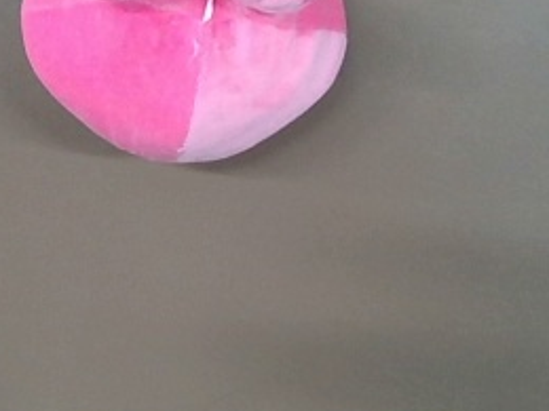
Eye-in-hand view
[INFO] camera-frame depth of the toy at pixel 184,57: 40 centimetres
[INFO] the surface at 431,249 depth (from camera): 59 centimetres
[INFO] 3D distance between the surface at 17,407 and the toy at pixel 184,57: 33 centimetres
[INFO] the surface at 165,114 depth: 42 centimetres
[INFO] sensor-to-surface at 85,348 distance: 58 centimetres
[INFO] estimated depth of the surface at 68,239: 56 centimetres
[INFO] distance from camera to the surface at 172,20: 39 centimetres
